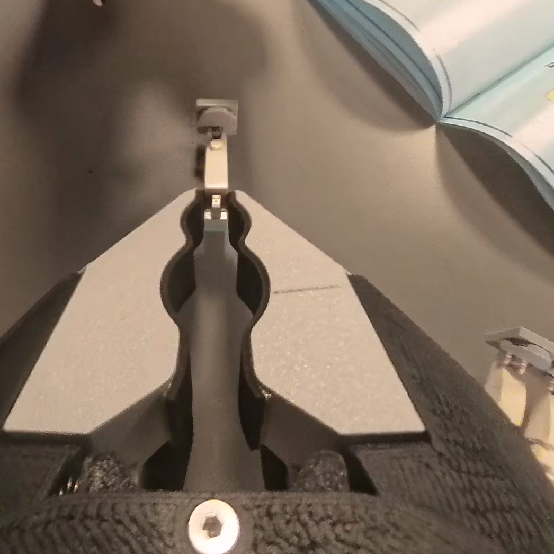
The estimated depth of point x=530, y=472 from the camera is 0.07 m.
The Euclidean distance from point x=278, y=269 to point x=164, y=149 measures 0.10 m.
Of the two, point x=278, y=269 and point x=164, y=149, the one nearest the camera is point x=278, y=269.
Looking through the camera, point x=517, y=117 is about 0.20 m away.
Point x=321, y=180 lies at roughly 0.18 m from the camera.
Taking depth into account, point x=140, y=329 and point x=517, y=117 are 0.20 m apart.
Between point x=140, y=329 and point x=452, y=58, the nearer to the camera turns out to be point x=140, y=329.
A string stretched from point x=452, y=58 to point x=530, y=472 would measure 0.19 m.
